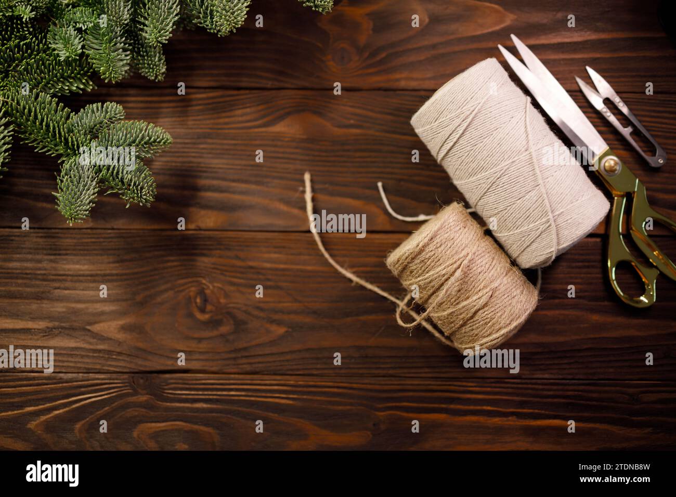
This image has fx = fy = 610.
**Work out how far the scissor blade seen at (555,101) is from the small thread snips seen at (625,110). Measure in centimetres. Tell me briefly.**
Roughly 6.8 cm in a straight line.

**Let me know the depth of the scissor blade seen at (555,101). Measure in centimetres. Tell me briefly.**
I'd estimate 53.6 cm.

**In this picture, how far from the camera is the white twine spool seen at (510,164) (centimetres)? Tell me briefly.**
Roughly 48.8 cm.

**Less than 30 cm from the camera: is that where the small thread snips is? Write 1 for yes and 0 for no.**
0

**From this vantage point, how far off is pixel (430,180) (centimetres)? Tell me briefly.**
I'd say 56.5 cm.

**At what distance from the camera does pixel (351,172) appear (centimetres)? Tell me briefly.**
Approximately 56.6 cm.

